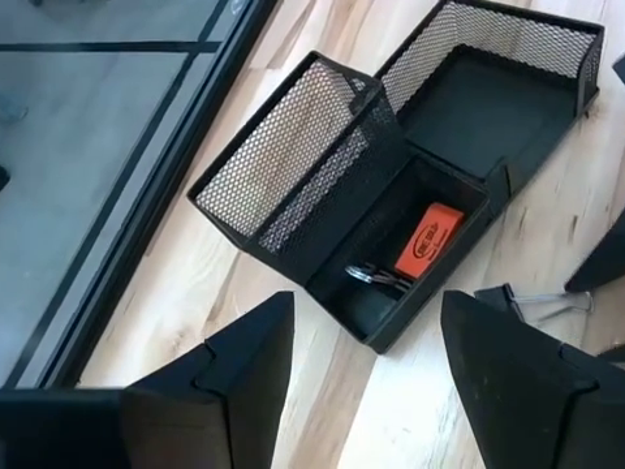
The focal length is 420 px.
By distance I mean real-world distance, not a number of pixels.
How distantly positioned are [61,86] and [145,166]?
1.059 m

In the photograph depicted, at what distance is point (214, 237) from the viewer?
0.341 m

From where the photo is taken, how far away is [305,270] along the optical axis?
25.5 cm

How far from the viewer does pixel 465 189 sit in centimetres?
22.8

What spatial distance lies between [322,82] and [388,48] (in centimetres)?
13.2

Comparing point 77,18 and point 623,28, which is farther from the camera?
point 77,18

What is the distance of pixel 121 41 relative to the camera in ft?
7.534

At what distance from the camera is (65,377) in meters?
0.340

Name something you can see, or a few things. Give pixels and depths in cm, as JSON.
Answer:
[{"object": "red eraser", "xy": [430, 237], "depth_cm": 25.2}, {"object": "black clip", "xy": [369, 275], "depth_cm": 25.9}]

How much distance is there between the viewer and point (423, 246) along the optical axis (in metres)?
0.252

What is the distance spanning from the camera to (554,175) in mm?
244

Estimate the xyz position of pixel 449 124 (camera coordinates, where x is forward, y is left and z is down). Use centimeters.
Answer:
(27.8, -9.2, -7.3)

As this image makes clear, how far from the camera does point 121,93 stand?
6.832 feet

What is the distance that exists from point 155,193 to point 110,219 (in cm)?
152.8

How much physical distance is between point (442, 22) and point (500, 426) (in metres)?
0.281

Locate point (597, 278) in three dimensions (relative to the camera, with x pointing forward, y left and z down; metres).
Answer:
(0.195, -0.138, 0.021)

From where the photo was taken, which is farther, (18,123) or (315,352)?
(18,123)
